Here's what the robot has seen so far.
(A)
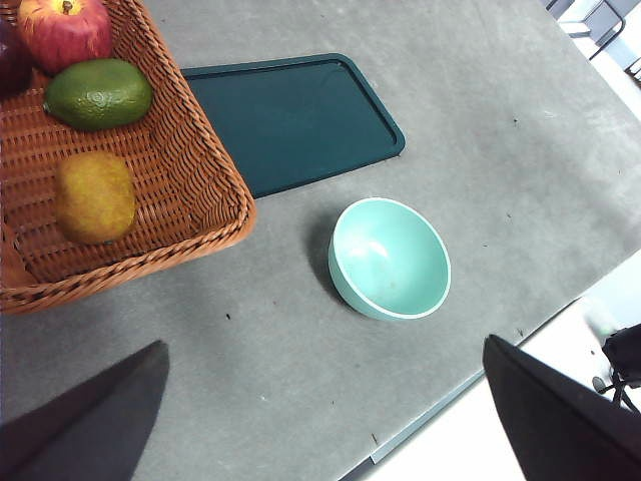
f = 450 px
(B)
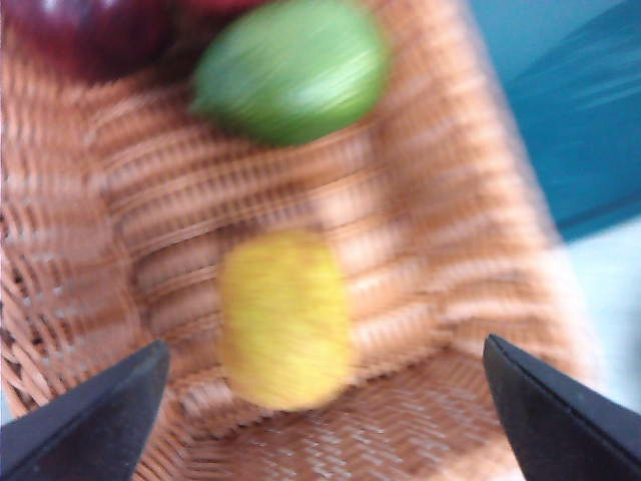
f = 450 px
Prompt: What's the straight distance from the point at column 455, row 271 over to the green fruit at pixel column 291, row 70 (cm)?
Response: I'd say 11.1 centimeters.

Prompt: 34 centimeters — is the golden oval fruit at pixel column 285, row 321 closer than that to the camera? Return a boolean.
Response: True

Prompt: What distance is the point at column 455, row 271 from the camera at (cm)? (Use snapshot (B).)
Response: 20.5 centimeters.

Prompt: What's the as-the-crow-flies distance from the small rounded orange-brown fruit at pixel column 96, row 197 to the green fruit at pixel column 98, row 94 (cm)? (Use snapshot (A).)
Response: 9.6 centimeters or so.

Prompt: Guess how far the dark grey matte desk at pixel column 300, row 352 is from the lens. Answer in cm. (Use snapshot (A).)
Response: Roughly 38.9 centimeters from the viewpoint.

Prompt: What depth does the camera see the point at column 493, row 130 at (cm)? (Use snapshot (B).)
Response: Estimated at 18.3 centimeters.

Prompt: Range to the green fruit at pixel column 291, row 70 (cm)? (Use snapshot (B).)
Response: About 17.9 centimeters.

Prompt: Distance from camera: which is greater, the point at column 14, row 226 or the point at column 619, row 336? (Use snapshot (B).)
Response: My answer is the point at column 619, row 336.

